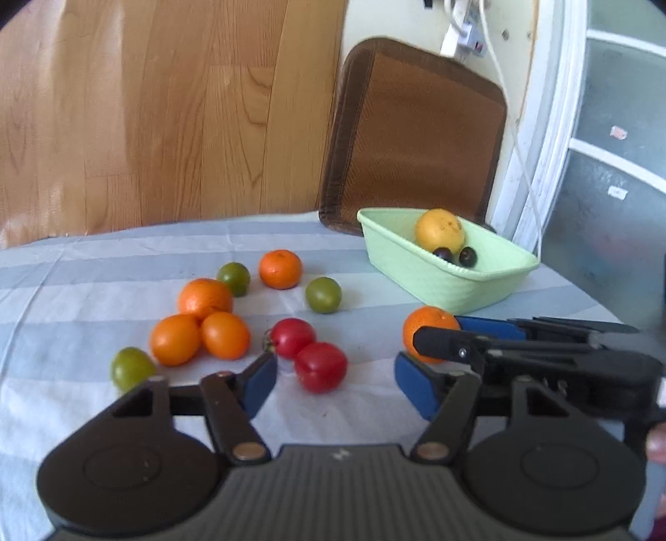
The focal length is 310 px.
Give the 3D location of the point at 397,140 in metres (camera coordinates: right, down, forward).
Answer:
(0.091, -0.231, 0.449)

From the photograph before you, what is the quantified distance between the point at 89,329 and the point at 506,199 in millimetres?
758

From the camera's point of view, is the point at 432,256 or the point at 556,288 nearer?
the point at 432,256

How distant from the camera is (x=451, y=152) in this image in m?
0.501

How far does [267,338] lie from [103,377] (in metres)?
0.115

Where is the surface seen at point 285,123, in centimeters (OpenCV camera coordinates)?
(-7.7, -22.7, 38.6)

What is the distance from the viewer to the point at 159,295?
22.8 cm

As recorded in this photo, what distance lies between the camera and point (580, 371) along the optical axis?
0.288ft

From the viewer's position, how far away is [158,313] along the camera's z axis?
0.209 m

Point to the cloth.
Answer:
[63,300]

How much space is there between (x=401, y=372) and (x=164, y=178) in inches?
15.55

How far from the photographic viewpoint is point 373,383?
0.190 metres

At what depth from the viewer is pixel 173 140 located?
1.103 feet

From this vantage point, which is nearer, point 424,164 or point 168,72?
point 168,72

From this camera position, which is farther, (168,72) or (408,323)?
(168,72)

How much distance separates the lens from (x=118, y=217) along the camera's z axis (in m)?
0.346

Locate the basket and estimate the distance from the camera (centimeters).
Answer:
(491, 275), 23.4 centimeters

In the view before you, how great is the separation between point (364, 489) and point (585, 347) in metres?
0.134

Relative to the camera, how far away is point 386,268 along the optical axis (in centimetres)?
32.2

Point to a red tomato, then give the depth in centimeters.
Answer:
[321, 366], 16.7 centimeters
